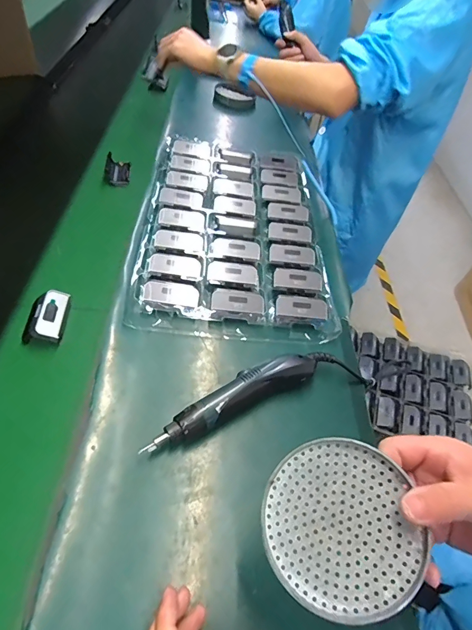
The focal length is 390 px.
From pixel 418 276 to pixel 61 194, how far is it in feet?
4.83

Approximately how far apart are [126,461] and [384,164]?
2.663 feet

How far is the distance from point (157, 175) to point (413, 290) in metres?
1.32

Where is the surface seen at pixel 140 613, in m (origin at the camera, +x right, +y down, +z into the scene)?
(-0.082, 0.256, 0.333)

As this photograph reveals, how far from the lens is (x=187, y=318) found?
20.82 inches

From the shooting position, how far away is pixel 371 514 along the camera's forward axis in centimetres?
27.4

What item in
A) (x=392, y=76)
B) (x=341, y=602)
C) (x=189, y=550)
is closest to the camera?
(x=341, y=602)

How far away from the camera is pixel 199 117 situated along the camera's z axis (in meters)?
1.07

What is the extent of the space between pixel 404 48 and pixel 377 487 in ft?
2.27

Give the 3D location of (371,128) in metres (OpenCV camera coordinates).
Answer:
(0.294, -0.402, 0.838)

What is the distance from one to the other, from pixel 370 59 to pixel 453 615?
0.77 metres

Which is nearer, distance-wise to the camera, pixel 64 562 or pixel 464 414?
pixel 64 562

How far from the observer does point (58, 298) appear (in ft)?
1.70

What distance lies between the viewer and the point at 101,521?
0.36 m

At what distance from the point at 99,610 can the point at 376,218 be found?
0.93m

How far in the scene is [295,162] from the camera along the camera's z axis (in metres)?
0.84

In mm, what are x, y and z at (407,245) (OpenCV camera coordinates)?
(797, -323, 1804)

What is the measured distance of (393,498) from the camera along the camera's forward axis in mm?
274

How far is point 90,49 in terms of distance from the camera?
1324 mm

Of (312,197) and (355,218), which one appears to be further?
(355,218)

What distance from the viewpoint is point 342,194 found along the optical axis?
942 millimetres

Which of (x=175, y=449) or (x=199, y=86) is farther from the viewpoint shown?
(x=199, y=86)

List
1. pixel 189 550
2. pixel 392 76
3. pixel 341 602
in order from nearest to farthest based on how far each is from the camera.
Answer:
1. pixel 341 602
2. pixel 189 550
3. pixel 392 76
